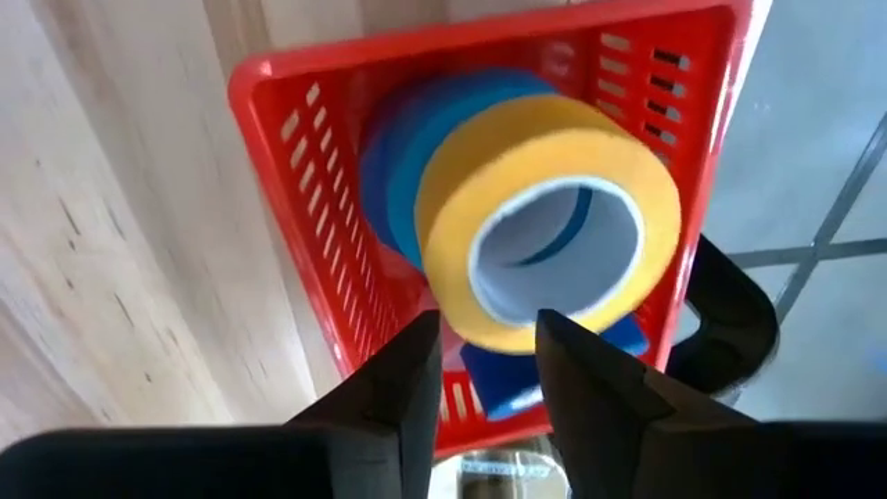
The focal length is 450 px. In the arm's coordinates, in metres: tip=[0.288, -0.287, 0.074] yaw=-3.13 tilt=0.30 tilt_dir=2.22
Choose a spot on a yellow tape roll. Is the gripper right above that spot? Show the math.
Yellow tape roll: at (556, 221)
Spot straight below the gripper: (495, 324)
Gap right in the picture ~ 0.021 m
Gap up in the picture ~ 0.016 m
Picture right, in the arm's axes = (cos(yaw), sin(yaw)) = (cos(-3.13), sin(-3.13)) = (-1.000, -0.012)
Picture up, in the arm's axes = (-sin(yaw), cos(yaw)) = (0.012, -1.000)
Move = gap right * picture right + gap up * picture up = 0.021 * (-1.000, -0.012) + 0.016 * (0.012, -1.000) = (-0.021, -0.016) m
Target = tip + move = (0.288, -0.287) + (-0.021, -0.016) = (0.267, -0.303) m
Distance to move = sqrt((-0.021)**2 + (-0.016)**2) = 0.026 m
Lined up (within 0.02 m)? 0.026 >= 0.02, so no
